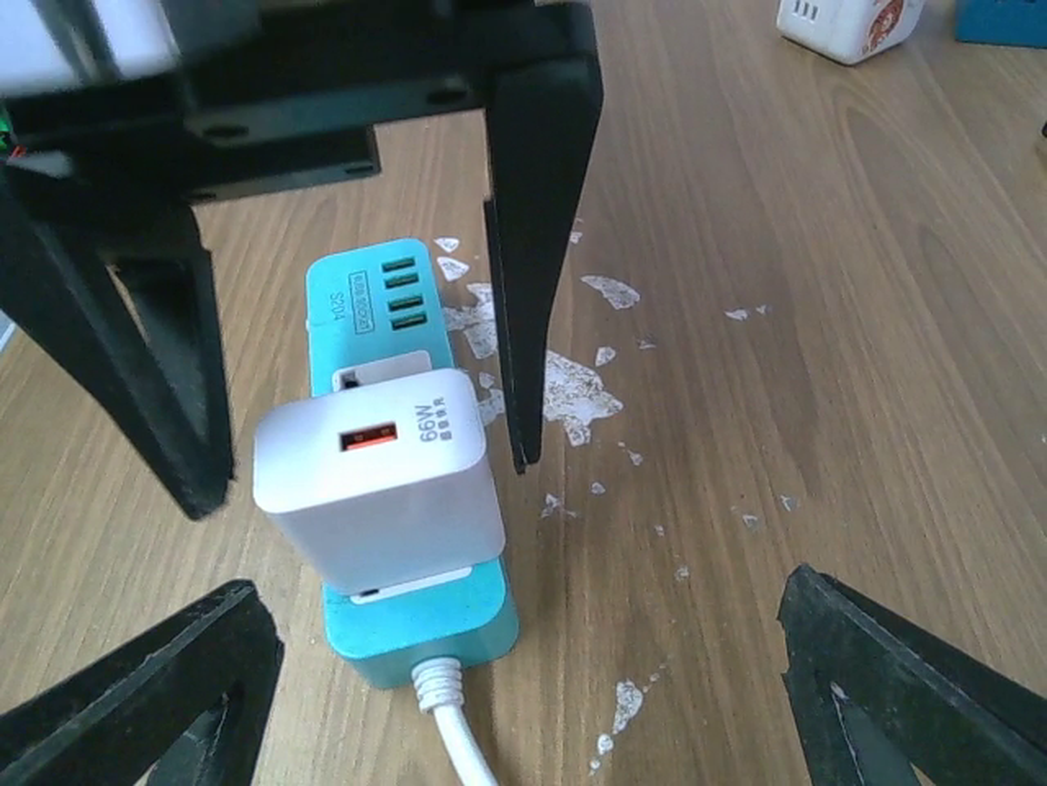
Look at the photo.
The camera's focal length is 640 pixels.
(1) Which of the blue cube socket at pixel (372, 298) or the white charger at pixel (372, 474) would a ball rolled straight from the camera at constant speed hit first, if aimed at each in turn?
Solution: The white charger
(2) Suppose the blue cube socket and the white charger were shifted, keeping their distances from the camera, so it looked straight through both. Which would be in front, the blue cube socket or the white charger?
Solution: The white charger
